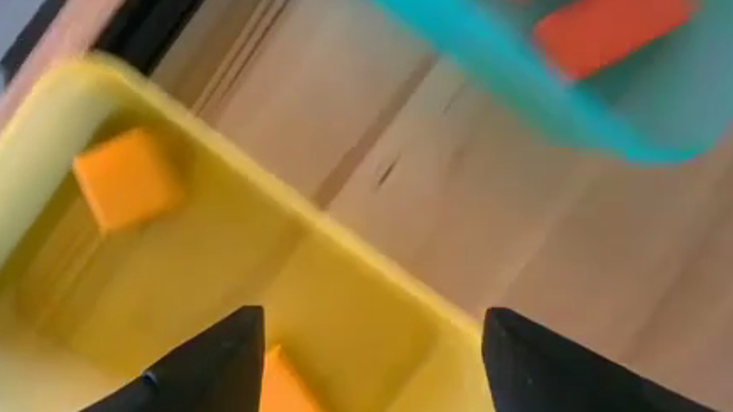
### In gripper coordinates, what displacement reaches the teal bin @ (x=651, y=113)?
right 4.9 in, up 1.1 in, forward 5.5 in

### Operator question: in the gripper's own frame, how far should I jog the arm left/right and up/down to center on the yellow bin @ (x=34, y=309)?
left 5.6 in, down 2.2 in

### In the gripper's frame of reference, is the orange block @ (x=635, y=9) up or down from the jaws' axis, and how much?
up 2.7 in

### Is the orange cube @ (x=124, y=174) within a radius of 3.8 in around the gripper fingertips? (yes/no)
no

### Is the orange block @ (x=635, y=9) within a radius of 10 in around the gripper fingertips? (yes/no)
yes

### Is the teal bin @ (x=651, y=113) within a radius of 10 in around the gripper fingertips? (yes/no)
yes

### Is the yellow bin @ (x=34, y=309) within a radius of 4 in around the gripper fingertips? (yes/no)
no

